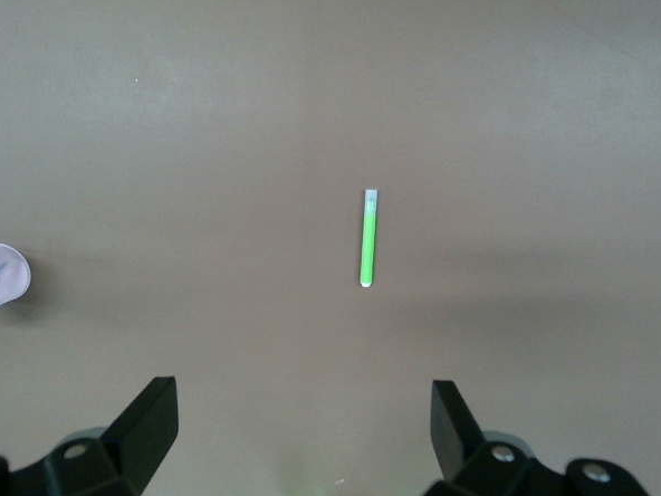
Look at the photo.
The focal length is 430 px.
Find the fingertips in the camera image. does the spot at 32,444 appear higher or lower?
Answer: lower
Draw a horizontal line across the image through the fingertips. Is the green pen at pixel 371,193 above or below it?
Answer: above
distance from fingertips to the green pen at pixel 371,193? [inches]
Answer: 16.8 inches
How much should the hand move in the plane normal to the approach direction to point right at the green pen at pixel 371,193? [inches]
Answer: 2.3 inches to the right and 2.4 inches up
